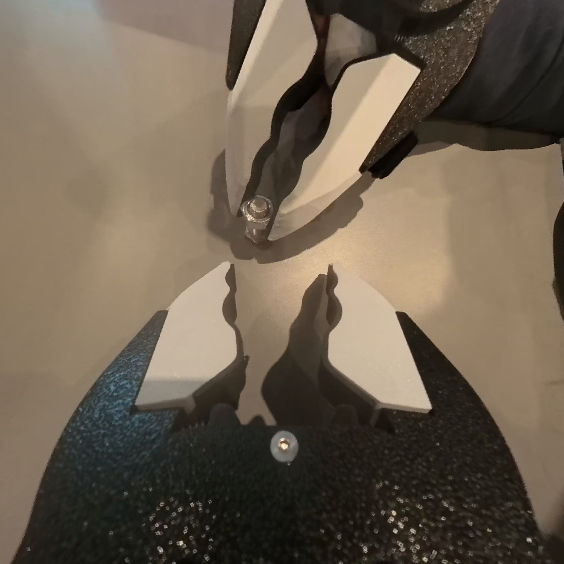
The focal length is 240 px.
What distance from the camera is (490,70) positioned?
0.15 m

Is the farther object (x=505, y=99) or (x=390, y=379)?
(x=505, y=99)

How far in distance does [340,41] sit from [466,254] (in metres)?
0.15

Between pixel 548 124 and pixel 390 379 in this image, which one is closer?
pixel 390 379

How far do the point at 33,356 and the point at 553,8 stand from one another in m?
0.35

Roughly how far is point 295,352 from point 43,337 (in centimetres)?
14.0

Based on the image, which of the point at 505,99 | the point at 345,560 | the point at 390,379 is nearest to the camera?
the point at 345,560

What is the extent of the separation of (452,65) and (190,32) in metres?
0.21

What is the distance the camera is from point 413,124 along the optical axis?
0.321 feet

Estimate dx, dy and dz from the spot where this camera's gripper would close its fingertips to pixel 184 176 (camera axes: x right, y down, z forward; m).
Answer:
(-0.066, -0.063, 0.017)

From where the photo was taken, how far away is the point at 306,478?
45mm

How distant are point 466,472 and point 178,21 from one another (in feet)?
1.03

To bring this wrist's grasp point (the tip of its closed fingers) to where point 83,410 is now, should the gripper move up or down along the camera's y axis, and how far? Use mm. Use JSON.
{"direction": "down", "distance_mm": 41}

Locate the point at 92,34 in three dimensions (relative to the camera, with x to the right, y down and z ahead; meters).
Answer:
(-0.145, -0.189, 0.181)

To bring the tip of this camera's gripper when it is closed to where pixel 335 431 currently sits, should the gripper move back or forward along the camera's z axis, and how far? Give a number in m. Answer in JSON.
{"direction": "back", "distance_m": 0.092}

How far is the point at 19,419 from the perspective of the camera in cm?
12.0

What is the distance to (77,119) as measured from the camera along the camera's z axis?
0.16 metres

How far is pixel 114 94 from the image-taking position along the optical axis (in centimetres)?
17.0

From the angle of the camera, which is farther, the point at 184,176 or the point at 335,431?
the point at 184,176

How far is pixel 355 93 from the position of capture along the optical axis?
0.10m

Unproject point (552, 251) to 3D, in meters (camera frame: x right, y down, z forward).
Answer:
(0.196, -0.022, 0.171)

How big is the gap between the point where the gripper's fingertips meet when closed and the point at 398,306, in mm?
79

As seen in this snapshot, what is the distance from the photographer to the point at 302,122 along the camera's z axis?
179 mm

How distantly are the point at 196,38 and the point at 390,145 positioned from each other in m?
0.20

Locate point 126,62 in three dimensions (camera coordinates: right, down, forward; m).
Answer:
(-0.117, -0.164, 0.177)

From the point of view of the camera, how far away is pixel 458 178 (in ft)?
0.59

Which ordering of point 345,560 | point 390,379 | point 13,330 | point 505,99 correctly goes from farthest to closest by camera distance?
1. point 505,99
2. point 13,330
3. point 390,379
4. point 345,560
